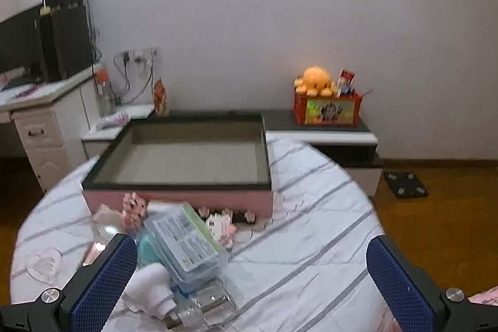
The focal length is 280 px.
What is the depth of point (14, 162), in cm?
174.4
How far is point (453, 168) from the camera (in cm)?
173.9
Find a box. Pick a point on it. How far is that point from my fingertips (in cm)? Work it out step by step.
Where the fingertips would meet: pixel (252, 235), depth ≈ 12.9 cm
Box: pixel (316, 110), depth ≈ 132.4 cm
Forward = object depth − fingertip depth = 132.4 − 12.9 = 119.5 cm
Right of the fingertips ≈ 32.7 cm
Down from the fingertips ≈ -28.0 cm
Straight-line distance = √(forward² + right² + down²) = √(119.5² + 32.7² + (-28.0)²) = 127.0 cm
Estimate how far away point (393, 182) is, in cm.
157.1
